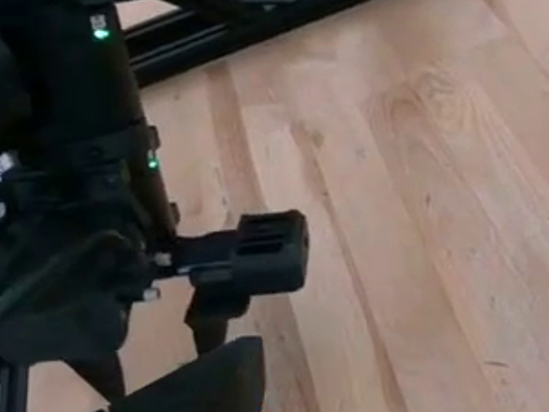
<question>What distance is the spot at (497, 46) from the camera at? Measure in millimetres.</question>
<answer>468</answer>
<question>Distance from the spot at (241, 334) to the spot at (435, 236)? Measure in millimetres.</question>
<answer>140</answer>
<question>Checking: how far is the spot at (435, 400) from the spot at (471, 84)? Measure in millimetres.</question>
<answer>257</answer>
<question>Where along the depth axis is the spot at (248, 39), counting from the camera? Measure in millimetres.</question>
<answer>575</answer>
<question>Is the spot at (241, 334) nearer to the point the photo was taken from than the spot at (435, 400)? Write 1 for yes and 0 for no.</question>
<answer>0</answer>
